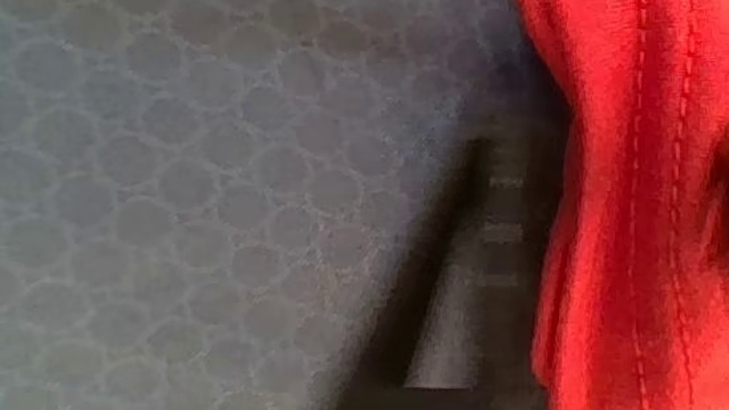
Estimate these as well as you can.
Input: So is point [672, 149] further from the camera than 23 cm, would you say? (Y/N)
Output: N
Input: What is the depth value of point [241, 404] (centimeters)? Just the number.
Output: 14.3
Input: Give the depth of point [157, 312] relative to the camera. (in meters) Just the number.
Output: 0.137
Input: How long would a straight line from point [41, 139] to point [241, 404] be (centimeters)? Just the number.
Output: 4.9
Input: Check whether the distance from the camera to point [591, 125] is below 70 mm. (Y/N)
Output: N
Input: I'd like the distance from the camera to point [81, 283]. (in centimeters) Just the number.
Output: 13.3
